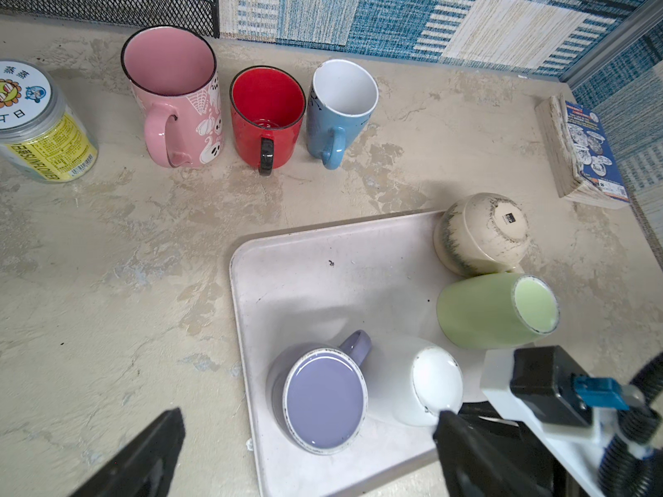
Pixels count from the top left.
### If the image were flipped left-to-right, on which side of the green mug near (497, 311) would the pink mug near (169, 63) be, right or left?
Right.

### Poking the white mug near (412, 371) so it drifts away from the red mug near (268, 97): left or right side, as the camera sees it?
Left.

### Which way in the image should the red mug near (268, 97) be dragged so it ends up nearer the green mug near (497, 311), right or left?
Right.

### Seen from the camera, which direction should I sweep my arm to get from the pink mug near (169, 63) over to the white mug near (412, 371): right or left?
Right.

